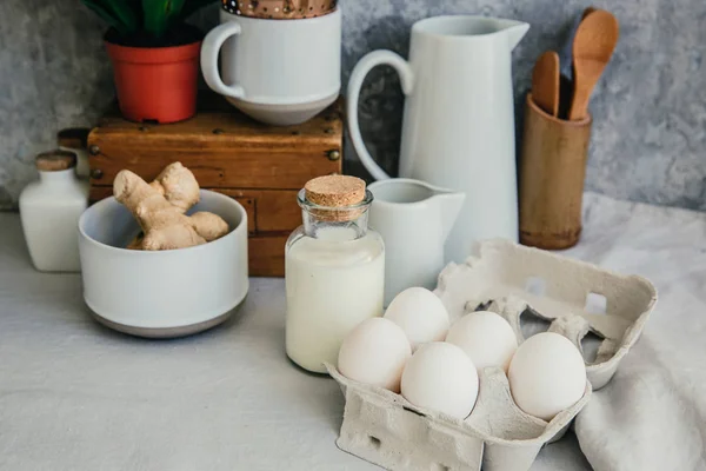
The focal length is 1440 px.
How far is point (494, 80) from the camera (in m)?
1.183
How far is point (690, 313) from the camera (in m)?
1.146
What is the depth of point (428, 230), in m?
1.142
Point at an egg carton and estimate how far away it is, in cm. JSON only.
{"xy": [552, 298], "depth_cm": 114.5}
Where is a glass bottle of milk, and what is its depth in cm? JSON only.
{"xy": [332, 270], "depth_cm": 104.2}
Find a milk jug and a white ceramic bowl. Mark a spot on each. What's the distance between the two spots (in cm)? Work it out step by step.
Milk jug: at (455, 120), depth ≈ 118.6 cm
White ceramic bowl: at (161, 272), depth ≈ 107.2 cm
Gap in the image plane ≈ 25.7 cm
Depth gap = 118.6 - 107.2 = 11.4 cm
Total distance = sqrt(gap in the image plane^2 + depth gap^2) = sqrt(25.7^2 + 11.4^2) = 28.1 cm
